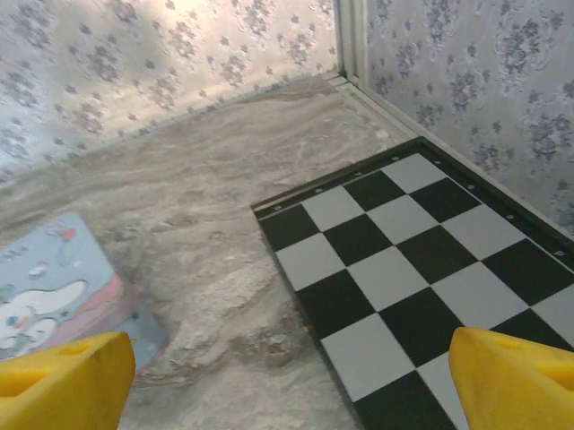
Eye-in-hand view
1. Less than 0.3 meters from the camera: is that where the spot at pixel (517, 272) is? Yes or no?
yes
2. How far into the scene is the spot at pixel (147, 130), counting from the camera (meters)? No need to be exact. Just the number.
0.57
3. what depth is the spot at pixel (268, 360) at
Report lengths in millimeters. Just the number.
253
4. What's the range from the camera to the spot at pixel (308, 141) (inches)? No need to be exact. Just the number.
17
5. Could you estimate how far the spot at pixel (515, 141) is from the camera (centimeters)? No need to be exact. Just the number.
36
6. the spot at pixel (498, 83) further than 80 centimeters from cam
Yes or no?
no
